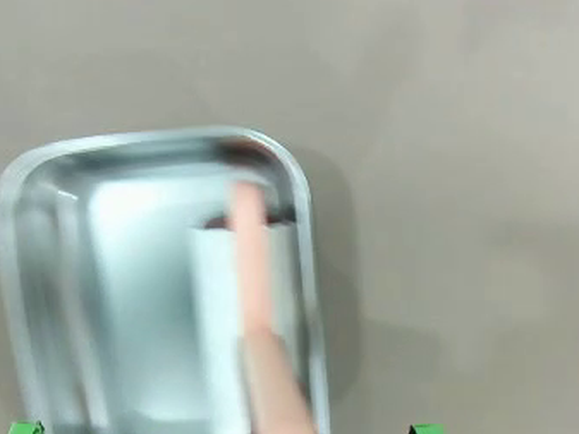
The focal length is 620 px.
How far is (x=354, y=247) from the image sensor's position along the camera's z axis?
1.018ft

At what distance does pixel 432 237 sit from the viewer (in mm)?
312

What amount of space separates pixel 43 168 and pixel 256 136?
91 millimetres

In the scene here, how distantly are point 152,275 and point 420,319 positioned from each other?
13.9 cm

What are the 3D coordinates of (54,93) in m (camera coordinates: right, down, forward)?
(-0.117, -0.064, 0.295)

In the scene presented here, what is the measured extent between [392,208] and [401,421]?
4.47 inches

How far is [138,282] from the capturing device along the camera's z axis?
0.30 metres

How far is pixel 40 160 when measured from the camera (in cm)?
24.2

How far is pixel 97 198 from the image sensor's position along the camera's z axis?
298 mm

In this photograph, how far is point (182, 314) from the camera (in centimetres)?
30.7

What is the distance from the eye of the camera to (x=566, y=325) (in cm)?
31.9

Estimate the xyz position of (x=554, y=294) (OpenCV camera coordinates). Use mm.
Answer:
(145, 39, 318)

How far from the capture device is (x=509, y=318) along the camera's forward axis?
31.7 centimetres

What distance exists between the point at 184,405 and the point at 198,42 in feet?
0.61

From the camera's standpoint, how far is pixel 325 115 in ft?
1.00

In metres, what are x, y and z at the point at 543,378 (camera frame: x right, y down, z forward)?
(0.144, 0.087, 0.321)

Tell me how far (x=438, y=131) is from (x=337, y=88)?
0.181ft

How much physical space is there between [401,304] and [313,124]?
0.10m
